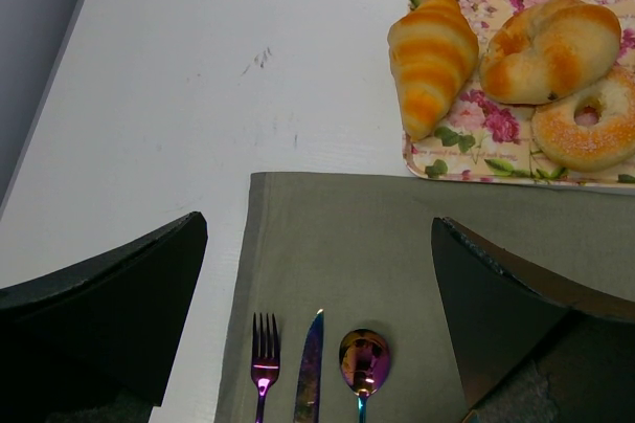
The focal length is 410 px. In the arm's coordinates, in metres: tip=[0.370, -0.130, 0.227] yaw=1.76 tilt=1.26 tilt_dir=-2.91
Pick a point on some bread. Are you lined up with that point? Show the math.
Bread: at (433, 45)
Spot straight below the gripper: (359, 287)
Error right in the image ~ 0.071 m
Error up in the image ~ 0.195 m
Image right, in the arm's axes = (cos(yaw), sin(yaw)) = (cos(1.76), sin(1.76)) = (-0.188, 0.982)
Image up, in the arm's axes = (-sin(yaw), cos(yaw)) = (-0.982, -0.188)
Move = error right * image right + error up * image up = 0.071 * (-0.188, 0.982) + 0.195 * (-0.982, -0.188) = (-0.205, 0.033) m
Target = tip + move = (0.370, -0.130) + (-0.205, 0.033) = (0.165, -0.097) m
Length of the move = sqrt((-0.205)**2 + 0.033**2) = 0.208 m
Lined up (within 0.02 m)? 0.208 >= 0.02, so no
